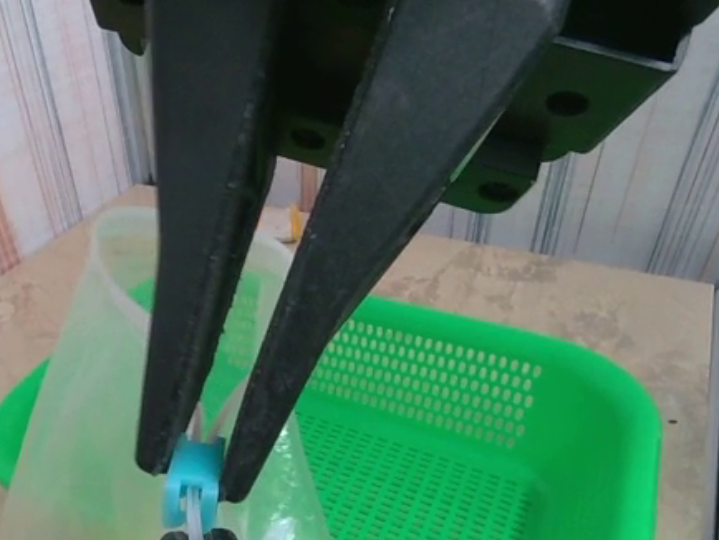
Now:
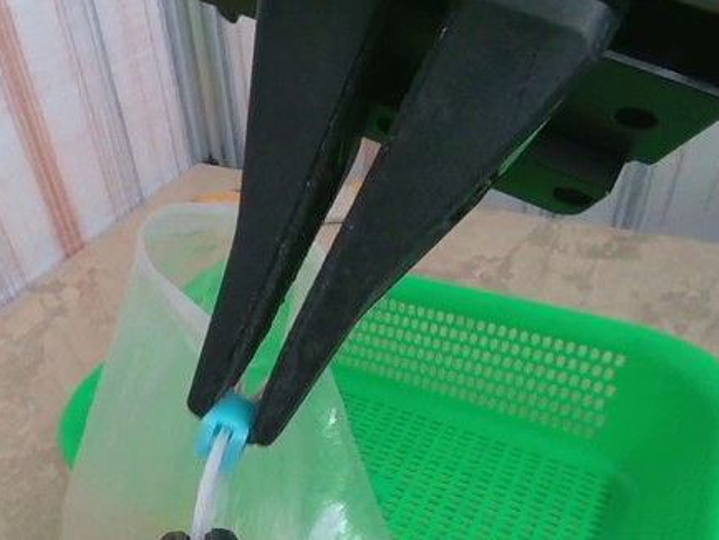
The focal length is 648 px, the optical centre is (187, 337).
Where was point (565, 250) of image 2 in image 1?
[488, 273]
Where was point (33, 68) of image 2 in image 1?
out of view
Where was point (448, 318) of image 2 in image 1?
[377, 332]
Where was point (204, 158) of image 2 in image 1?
[144, 179]
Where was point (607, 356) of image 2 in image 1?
[525, 368]
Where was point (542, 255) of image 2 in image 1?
[467, 277]
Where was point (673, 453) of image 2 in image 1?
[586, 459]
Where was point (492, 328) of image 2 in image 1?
[420, 341]
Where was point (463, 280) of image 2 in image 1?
[394, 298]
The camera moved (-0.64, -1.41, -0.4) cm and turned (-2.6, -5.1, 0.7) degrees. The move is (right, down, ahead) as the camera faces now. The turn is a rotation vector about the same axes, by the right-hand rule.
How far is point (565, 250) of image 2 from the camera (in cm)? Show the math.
Match in image 1: (488, 273)
Lens distortion: small
Without the rotation = (488, 273) rotated by (2.6, 5.1, -0.7) degrees = (562, 235)
Shift in y = 235 - 250 = -15 px
Pixels from centre = 235 - 337 = -102 px
Depth = (focal length · move down - pixels from centre · move ahead) / shift = (648 · (-1.41) - (-102) · (-0.4)) / (-15) = (-913.68 - 40.8) / (-15) = -954.48 / (-15) = 63.6 cm
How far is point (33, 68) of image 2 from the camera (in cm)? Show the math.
Match in image 1: out of view, so can't triangulate
Depth by eye ≈ 73.1 cm
